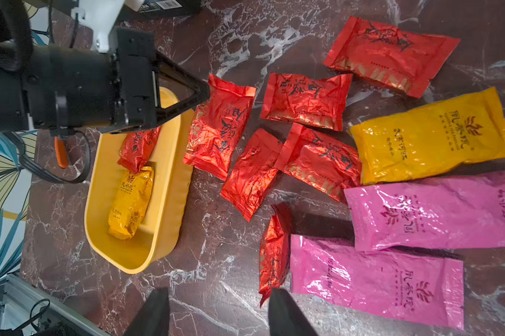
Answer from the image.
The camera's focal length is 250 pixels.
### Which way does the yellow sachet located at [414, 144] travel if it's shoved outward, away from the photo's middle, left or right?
right

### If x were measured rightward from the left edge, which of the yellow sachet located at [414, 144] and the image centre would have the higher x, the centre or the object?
the object

